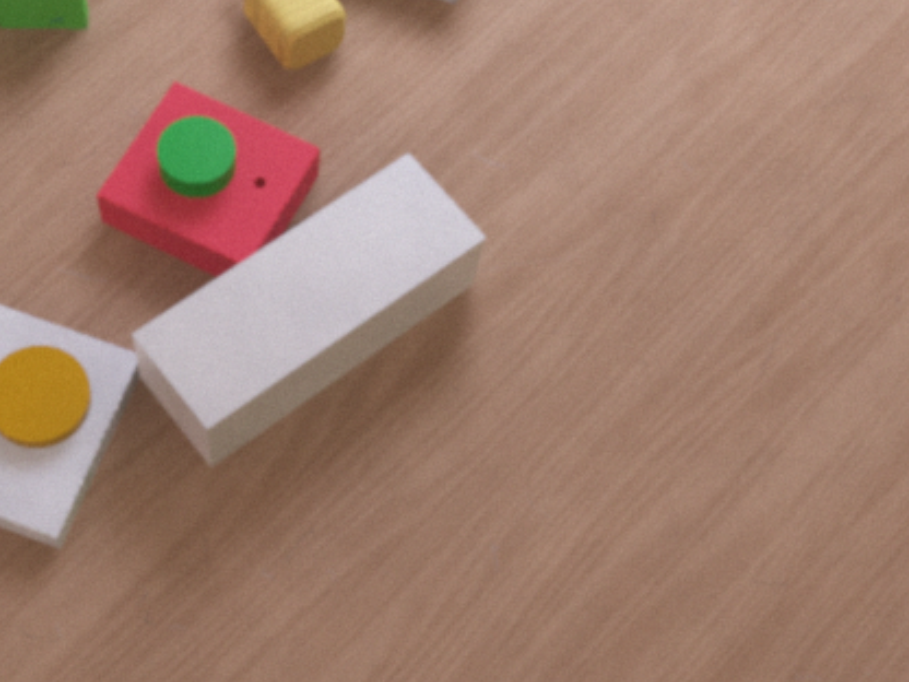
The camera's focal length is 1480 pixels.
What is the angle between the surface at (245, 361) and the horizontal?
0°
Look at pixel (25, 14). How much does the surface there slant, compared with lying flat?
90°
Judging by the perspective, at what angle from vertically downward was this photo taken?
26°
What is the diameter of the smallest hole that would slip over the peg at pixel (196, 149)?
0.030 metres
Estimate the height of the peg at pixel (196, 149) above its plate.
0.011 metres
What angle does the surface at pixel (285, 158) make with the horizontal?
0°
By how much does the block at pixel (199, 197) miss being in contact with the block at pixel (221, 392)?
0.005 metres
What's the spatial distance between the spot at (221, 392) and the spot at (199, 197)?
0.091 metres
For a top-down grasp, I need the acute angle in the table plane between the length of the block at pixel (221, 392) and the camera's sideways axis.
40°
